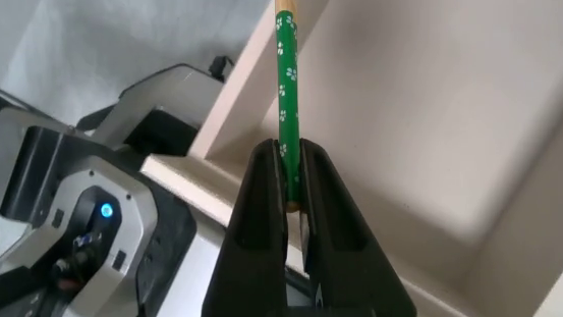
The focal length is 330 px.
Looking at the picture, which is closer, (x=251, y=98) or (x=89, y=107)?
(x=251, y=98)

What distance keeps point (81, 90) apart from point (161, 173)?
86.6 cm

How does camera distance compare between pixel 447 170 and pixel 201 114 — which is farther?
pixel 201 114

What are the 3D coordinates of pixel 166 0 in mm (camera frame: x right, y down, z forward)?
(-325, -446, 917)

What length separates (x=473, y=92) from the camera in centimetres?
42.3

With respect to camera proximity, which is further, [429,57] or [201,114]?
[201,114]

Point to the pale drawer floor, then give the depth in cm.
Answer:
(428, 88), 43.4 cm

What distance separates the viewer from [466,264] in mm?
427

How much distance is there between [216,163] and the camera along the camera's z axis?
0.38 m

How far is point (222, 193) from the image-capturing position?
1.074 ft

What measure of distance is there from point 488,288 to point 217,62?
59.3 centimetres

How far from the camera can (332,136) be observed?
462 millimetres

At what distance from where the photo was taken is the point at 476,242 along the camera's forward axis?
16.78 inches

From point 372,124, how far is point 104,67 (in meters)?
0.87

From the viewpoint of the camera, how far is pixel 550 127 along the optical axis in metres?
0.40

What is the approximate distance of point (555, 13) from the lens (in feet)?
1.31

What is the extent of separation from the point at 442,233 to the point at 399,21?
0.28 metres

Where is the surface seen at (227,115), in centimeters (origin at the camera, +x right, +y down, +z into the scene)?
(-5.8, -4.6, 35.1)

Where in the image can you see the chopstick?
(287, 67)
